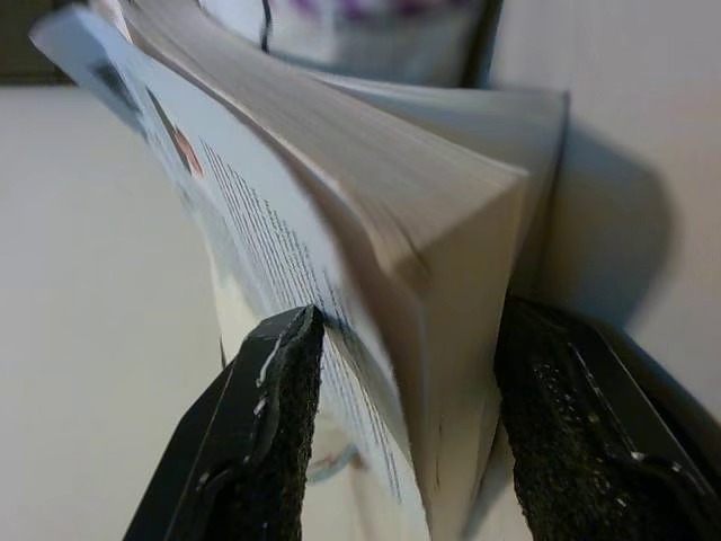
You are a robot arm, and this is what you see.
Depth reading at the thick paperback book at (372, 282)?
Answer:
72 millimeters
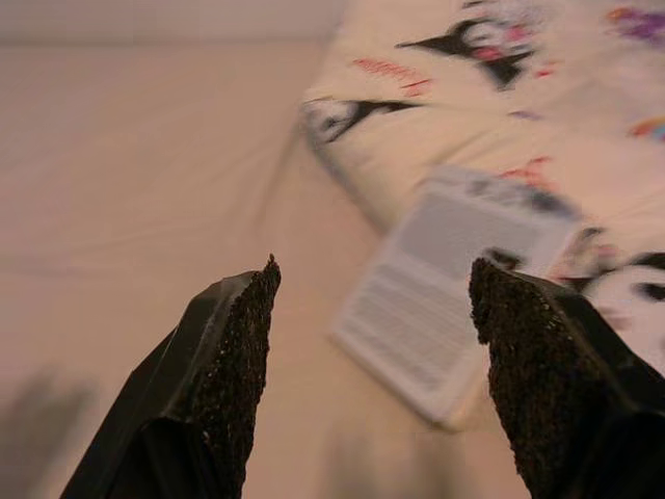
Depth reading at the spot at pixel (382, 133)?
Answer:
434 millimeters
